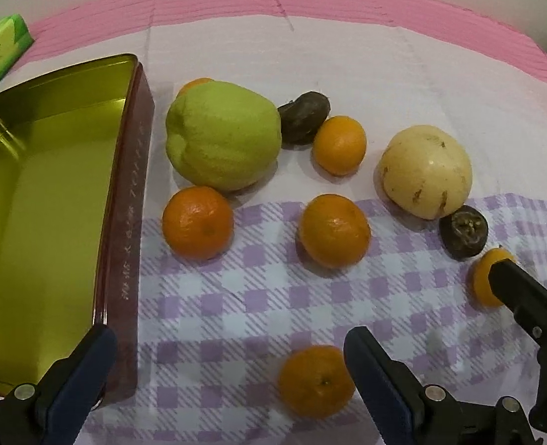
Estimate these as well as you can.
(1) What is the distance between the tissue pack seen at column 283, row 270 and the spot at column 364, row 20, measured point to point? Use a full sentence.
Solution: I can't find the tissue pack in this picture.
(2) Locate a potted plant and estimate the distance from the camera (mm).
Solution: This photo doesn't show any potted plant.
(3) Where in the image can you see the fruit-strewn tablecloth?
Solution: column 227, row 304
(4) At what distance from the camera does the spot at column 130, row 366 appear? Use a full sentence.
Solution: The spot at column 130, row 366 appears at a camera distance of 139 mm.
